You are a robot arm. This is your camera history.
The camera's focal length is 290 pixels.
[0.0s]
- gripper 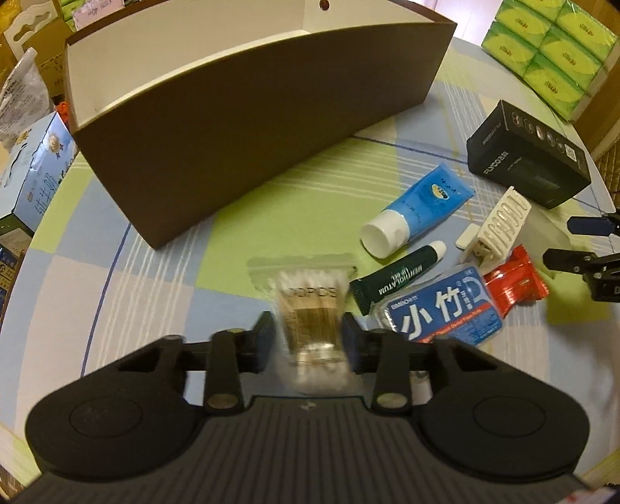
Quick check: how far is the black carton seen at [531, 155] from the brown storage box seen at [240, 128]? 25.6 centimeters
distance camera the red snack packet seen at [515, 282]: 17.5 centimeters
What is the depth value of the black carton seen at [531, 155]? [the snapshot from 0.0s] 20.2 centimeters
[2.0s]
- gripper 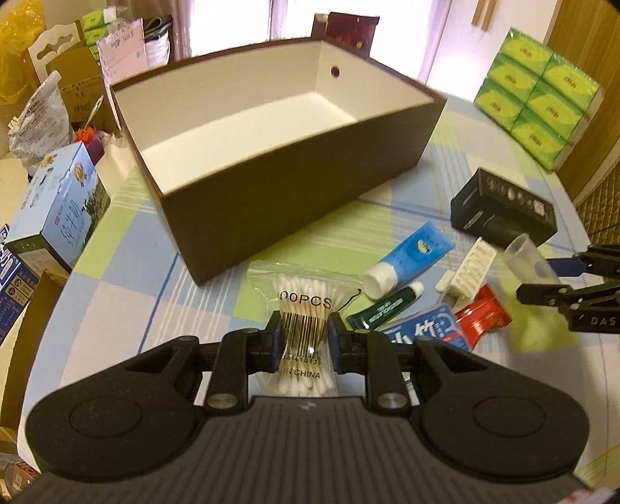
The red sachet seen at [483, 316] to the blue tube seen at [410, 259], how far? 9.4 centimeters
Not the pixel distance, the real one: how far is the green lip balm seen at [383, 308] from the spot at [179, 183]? 27.0 centimeters
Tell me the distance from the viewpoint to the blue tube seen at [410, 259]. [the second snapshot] 27.3 centimeters
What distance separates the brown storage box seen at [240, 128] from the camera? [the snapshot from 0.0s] 16.2 centimeters
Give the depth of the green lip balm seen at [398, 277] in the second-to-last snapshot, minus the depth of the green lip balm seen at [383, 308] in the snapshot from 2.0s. -6.3 centimeters
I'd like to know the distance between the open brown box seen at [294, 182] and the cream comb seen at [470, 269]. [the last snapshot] 18.4 centimeters
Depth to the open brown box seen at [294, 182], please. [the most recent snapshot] 23.2 centimeters
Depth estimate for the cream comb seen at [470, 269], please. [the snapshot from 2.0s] 24.6 centimeters
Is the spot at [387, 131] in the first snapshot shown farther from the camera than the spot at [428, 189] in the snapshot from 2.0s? nope
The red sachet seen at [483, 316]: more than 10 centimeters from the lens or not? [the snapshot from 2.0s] yep
